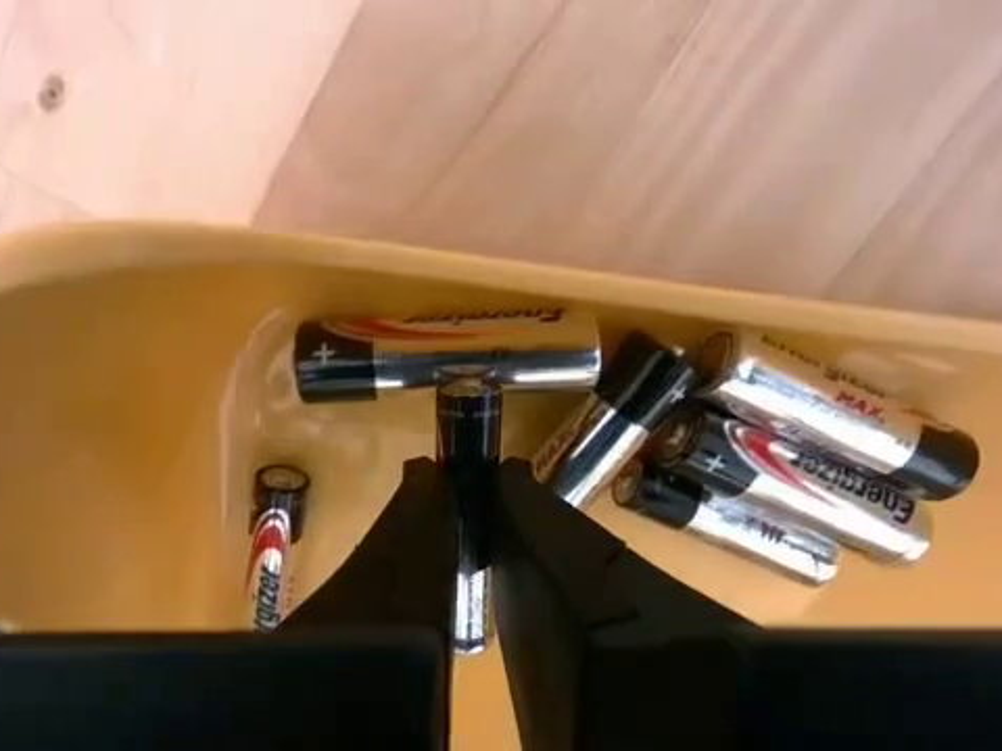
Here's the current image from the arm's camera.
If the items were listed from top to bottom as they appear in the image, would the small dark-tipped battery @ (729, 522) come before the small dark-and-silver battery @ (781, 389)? no
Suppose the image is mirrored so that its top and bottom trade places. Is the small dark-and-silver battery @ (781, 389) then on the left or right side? right
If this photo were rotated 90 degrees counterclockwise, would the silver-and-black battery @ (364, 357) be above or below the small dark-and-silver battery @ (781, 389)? below
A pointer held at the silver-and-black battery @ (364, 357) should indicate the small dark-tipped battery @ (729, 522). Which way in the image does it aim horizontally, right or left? right
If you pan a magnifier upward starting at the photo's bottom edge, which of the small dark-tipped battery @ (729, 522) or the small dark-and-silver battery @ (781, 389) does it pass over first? the small dark-tipped battery
